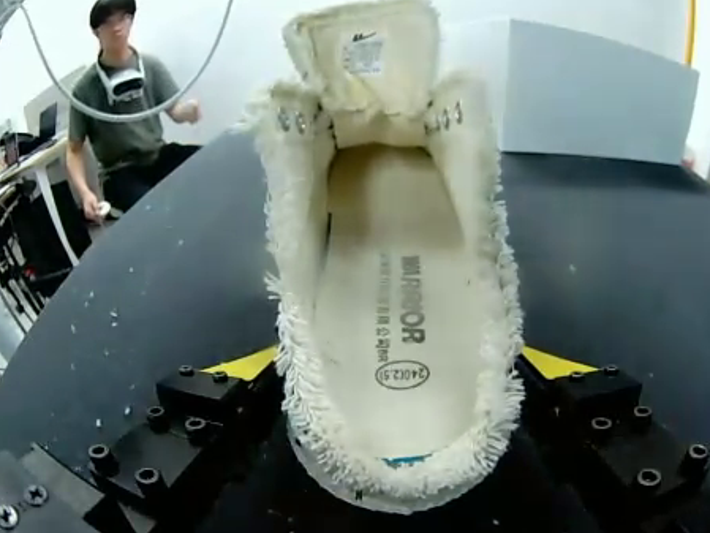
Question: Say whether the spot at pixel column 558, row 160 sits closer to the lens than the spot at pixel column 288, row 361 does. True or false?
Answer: False

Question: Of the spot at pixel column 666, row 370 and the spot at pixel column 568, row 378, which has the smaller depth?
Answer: The spot at pixel column 568, row 378

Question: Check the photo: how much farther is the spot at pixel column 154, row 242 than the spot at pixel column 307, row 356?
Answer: 5.3 inches

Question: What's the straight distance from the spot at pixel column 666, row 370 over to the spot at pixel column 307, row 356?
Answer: 6.1 inches

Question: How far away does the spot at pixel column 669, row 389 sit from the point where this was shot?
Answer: 3.5 inches

